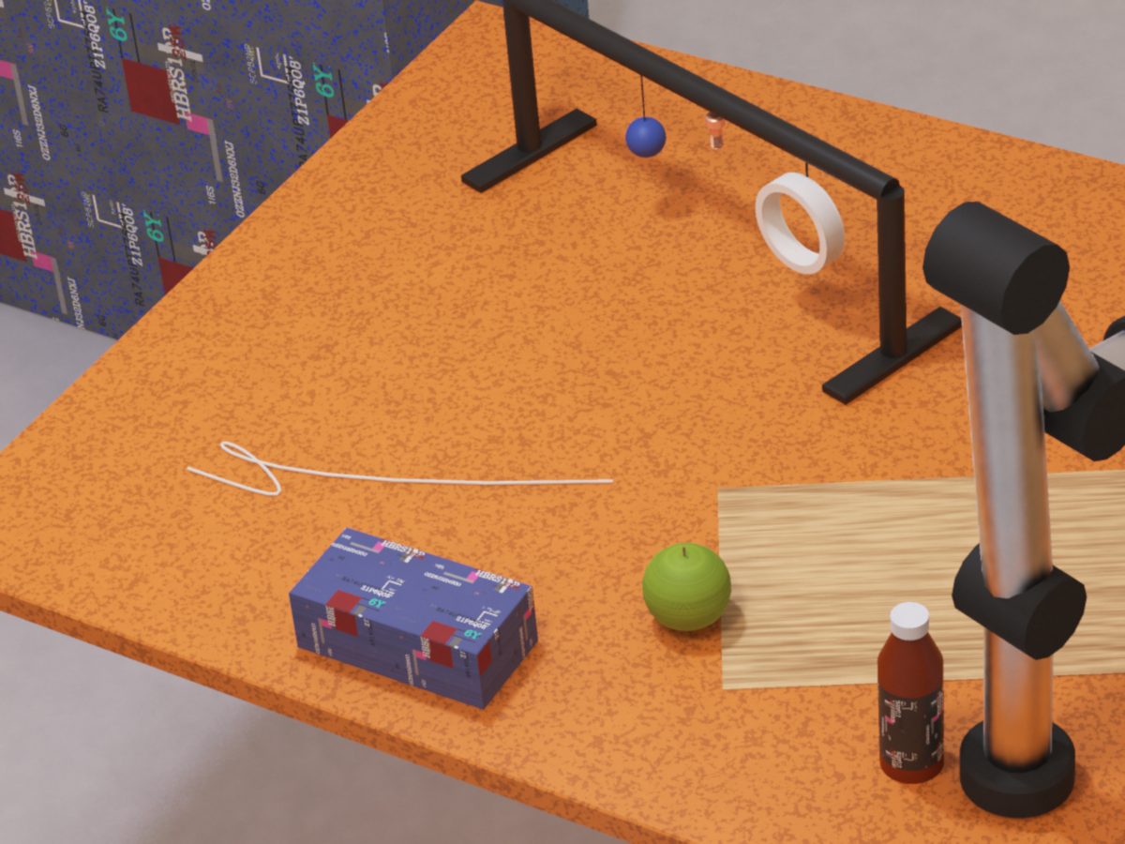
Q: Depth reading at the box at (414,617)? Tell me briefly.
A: The box at (414,617) sits 9.5 feet from the camera.
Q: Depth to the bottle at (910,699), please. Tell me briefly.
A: The bottle at (910,699) is at a depth of 9.0 feet.
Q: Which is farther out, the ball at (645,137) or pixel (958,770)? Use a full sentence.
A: Of the ball at (645,137) and pixel (958,770), the one sitting further away is the ball at (645,137).
